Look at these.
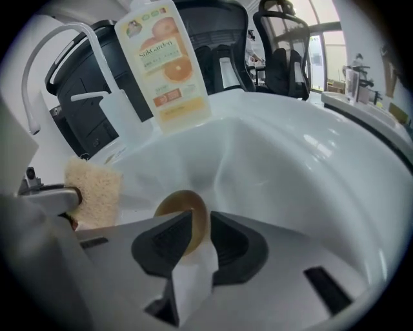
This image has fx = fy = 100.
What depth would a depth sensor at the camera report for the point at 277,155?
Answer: 65 mm, roughly.
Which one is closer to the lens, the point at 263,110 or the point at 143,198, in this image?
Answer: The point at 263,110 is nearer.
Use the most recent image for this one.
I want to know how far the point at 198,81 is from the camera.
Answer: That's 114 mm.
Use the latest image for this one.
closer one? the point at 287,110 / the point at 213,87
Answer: The point at 287,110, by the look of it.
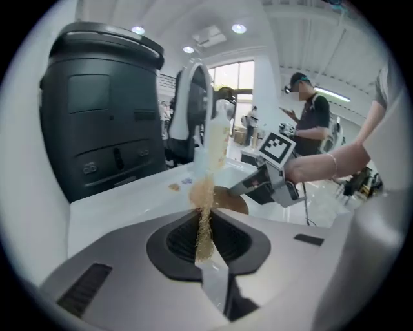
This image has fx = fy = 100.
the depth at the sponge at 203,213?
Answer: Around 98 mm.
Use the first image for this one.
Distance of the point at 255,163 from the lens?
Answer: 101 mm from the camera.
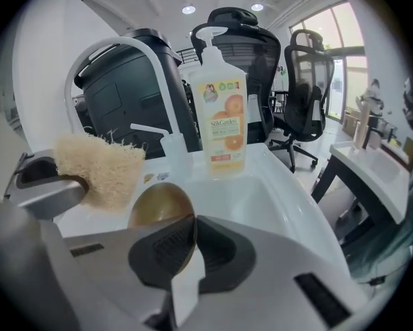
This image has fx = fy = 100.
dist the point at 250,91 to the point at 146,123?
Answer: The distance is about 548 mm.
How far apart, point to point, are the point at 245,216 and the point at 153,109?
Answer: About 529 mm.
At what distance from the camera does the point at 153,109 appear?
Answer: Estimated at 384 mm.
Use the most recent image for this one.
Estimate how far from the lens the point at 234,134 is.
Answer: About 191 mm from the camera.
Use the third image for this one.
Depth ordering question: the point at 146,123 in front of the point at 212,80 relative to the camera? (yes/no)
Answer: No
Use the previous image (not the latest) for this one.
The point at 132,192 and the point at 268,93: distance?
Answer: approx 5046 mm
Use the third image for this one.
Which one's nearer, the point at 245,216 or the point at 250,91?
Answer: That's the point at 245,216.
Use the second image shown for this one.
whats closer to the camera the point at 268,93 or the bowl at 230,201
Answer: The nearer one is the bowl at 230,201.
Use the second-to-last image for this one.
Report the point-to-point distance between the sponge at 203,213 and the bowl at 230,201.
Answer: Straight line: 172 mm.
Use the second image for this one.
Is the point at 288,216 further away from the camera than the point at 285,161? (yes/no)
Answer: Yes
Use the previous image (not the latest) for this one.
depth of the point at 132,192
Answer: Approximately 241 mm.
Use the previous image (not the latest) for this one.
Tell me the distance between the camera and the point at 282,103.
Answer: The depth is 2923 mm.
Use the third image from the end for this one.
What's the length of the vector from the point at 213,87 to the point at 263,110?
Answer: Around 462 mm, point to point.
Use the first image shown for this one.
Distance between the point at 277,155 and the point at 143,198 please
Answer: ~278 mm
